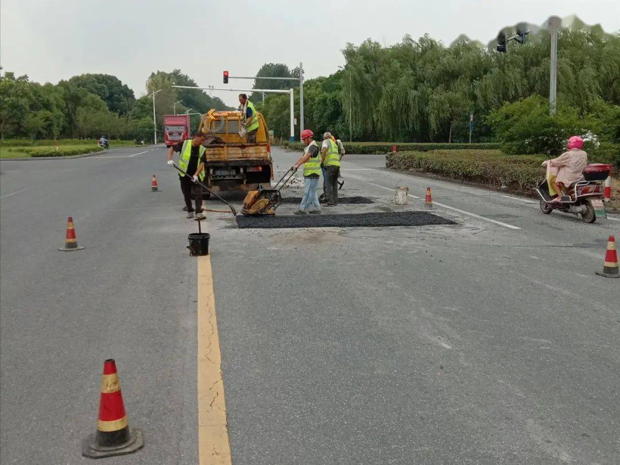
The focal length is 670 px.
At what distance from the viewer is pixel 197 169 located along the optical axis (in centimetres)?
1359

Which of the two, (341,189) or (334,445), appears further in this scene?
(341,189)

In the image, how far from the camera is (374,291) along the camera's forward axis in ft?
24.1

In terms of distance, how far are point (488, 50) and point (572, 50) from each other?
6.16m

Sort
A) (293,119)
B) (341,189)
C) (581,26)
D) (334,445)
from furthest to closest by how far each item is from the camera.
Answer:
(293,119), (581,26), (341,189), (334,445)

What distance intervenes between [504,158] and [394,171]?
294 inches

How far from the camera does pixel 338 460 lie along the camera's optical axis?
3646mm

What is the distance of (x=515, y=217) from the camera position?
13.8 metres

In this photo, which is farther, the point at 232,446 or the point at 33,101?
the point at 33,101

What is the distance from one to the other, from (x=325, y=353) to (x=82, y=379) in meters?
1.86

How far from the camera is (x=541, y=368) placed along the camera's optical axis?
497 cm

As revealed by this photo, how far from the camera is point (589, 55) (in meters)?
43.0

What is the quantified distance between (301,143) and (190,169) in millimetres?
44927

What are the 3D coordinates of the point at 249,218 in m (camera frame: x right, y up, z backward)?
(-1.21, 0.28, -13.40)

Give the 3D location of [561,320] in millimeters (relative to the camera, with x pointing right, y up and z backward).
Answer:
(2353, -818, -6254)

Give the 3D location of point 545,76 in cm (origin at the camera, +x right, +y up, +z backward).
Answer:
(1547, 1026, -4403)

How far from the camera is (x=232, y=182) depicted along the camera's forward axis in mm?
17391

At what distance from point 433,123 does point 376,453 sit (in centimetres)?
4596

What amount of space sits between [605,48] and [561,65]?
397 centimetres

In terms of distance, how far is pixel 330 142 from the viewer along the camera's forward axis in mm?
15539

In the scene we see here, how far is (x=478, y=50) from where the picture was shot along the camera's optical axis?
1905 inches

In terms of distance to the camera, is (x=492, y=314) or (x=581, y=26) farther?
(x=581, y=26)

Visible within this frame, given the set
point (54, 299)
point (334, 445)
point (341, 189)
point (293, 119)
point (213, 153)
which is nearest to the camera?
point (334, 445)
